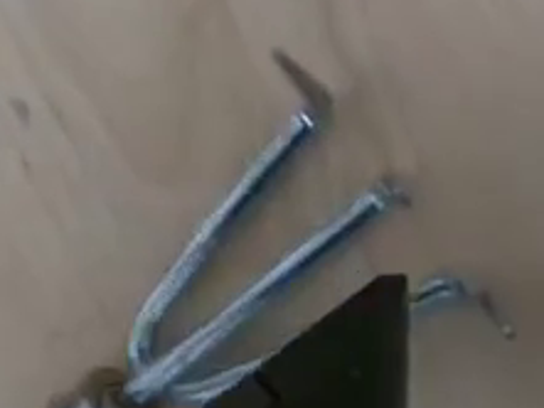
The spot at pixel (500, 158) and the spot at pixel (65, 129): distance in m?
0.066
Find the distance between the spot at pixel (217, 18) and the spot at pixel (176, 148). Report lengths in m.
0.020
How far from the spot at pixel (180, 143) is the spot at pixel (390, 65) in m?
0.034
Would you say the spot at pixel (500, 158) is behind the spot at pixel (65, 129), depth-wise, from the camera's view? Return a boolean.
false
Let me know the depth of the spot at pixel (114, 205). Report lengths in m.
0.129
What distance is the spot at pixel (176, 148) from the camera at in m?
0.124
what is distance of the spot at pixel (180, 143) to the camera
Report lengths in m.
0.124
